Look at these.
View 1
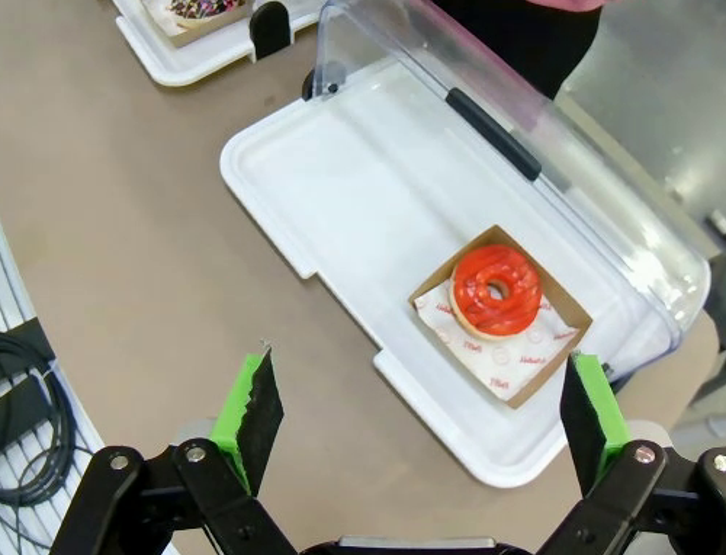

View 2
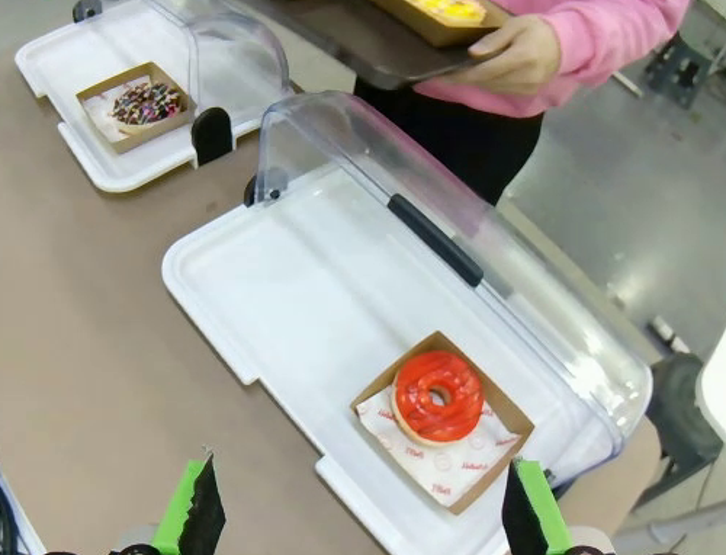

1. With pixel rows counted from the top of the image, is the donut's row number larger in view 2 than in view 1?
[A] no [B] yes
[B] yes
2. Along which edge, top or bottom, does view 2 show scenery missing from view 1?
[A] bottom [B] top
[B] top
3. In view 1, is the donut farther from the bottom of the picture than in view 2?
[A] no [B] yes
[B] yes
